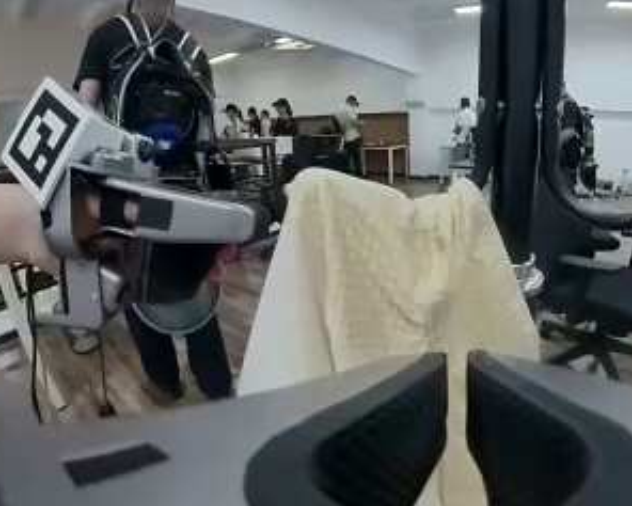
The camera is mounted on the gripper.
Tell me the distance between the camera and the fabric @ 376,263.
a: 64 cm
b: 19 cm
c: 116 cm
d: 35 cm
b
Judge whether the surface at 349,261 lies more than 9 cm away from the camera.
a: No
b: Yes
b
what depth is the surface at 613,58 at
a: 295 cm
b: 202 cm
a
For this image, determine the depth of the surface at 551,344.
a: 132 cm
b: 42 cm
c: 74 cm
a
